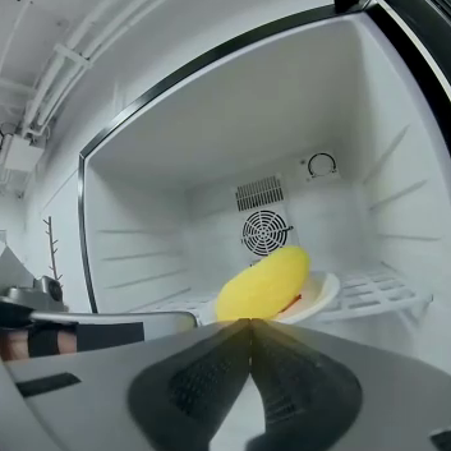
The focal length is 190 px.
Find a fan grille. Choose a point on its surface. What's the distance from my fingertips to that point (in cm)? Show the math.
Where the fingertips would meet: at (242, 313), depth ≈ 10.7 cm
Fan grille: at (265, 233), depth ≈ 33.5 cm
Forward = object depth − fingertip depth = 33.5 − 10.7 = 22.8 cm
Right of the fingertips ≈ 2.6 cm
Down from the fingertips ≈ -3.4 cm
Distance = √(forward² + right² + down²) = √(22.8² + 2.6² + (-3.4)²) = 23.2 cm
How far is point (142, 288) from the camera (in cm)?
27.3
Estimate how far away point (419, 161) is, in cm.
10.8
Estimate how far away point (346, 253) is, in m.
0.293
